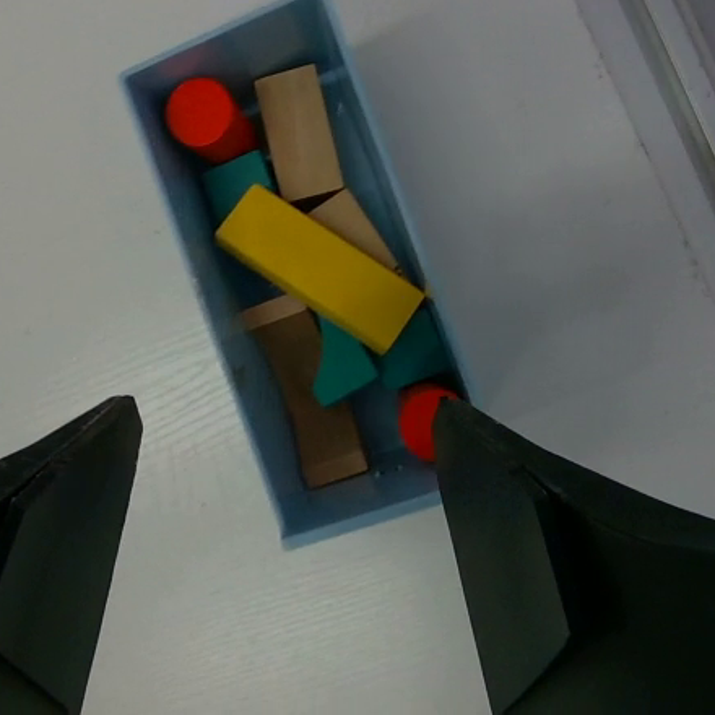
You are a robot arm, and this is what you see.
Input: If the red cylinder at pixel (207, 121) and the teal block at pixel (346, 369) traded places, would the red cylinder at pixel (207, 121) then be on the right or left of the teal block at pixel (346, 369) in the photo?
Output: Right.
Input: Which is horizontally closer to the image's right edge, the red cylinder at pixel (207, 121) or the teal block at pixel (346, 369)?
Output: The teal block.
